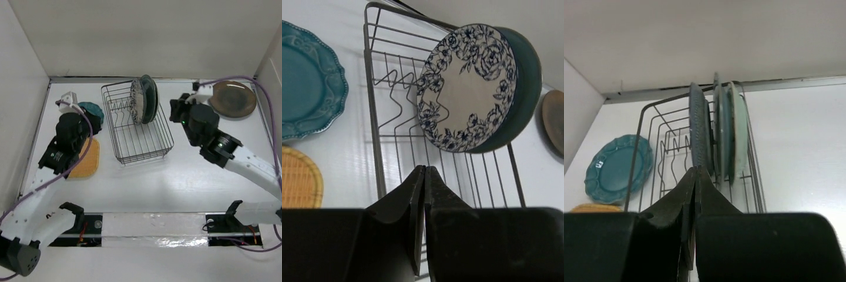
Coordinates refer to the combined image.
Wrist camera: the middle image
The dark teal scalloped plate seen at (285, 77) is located 33cm from the end effector's fingertips.
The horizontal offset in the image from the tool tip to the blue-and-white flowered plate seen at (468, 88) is 6cm to the right.
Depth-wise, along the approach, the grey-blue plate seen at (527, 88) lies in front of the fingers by 20cm.
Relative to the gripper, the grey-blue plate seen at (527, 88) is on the right.
